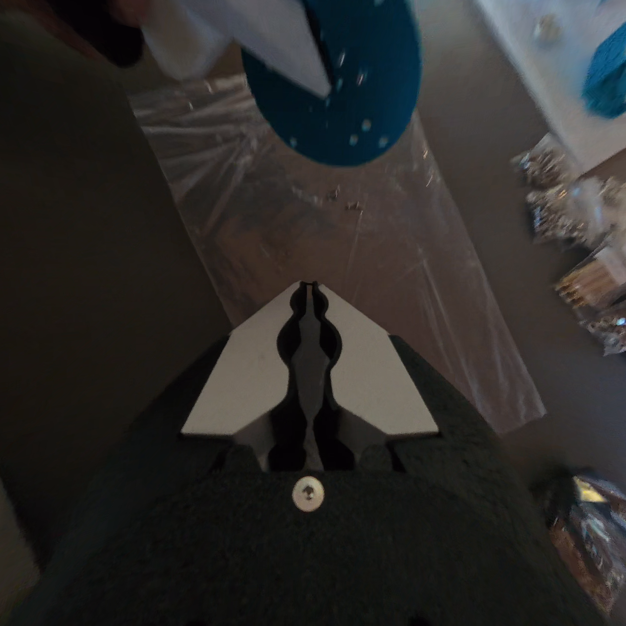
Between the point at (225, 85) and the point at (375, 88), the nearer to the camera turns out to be the point at (375, 88).
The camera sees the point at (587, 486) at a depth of 164 mm.
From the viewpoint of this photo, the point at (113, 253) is 164 mm away.
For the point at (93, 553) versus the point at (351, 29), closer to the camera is the point at (93, 553).
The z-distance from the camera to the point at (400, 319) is 184 mm.
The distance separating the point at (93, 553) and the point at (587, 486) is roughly 250 mm.
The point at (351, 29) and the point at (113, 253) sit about 168 mm from each other.
